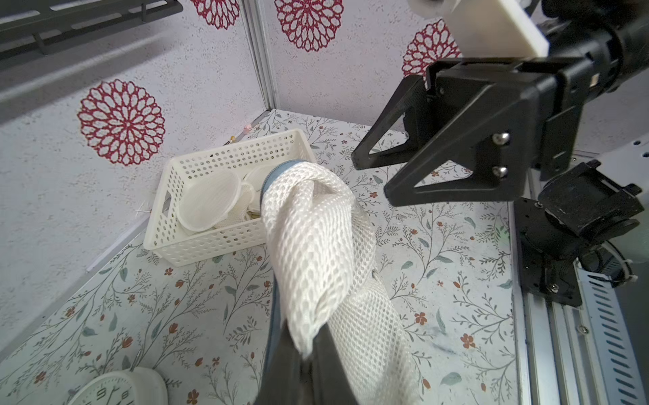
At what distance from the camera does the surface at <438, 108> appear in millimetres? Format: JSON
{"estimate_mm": 170}
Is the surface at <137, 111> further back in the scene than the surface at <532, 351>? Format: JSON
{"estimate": true}
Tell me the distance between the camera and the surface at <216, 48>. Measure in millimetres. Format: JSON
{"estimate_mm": 627}
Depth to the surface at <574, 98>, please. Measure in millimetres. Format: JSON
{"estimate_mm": 113}
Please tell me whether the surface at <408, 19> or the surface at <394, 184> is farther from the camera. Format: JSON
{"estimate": "surface at <408, 19>"}
